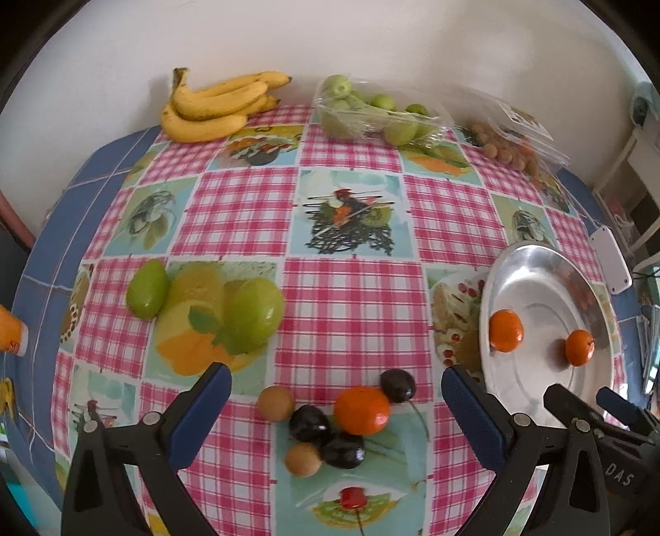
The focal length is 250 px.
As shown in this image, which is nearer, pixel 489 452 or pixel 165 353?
pixel 489 452

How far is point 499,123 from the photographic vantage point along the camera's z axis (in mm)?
256

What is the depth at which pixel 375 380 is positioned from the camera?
0.601 ft

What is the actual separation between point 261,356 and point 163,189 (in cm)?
26.2

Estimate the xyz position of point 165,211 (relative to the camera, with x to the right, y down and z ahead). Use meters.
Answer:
(-0.204, -0.096, 0.245)

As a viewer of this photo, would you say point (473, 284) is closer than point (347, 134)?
Yes

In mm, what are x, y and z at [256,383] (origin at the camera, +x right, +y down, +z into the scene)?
(-59, 71, 178)

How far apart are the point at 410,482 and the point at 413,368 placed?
0.310 feet

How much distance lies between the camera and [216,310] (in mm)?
200

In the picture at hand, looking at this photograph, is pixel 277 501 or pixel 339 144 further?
pixel 339 144

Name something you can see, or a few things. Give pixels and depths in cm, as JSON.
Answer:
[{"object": "metal plate", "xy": [532, 280], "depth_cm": 22.4}, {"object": "tangerine", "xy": [362, 410], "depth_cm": 14.4}]

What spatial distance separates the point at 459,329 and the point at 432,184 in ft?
0.595

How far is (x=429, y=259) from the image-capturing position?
9.07 inches

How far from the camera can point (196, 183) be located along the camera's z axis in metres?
0.262

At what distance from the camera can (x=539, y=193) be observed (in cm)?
29.8

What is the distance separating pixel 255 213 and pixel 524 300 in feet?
0.982

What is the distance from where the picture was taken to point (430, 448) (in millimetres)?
159

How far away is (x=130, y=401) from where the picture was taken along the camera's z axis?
0.157 m
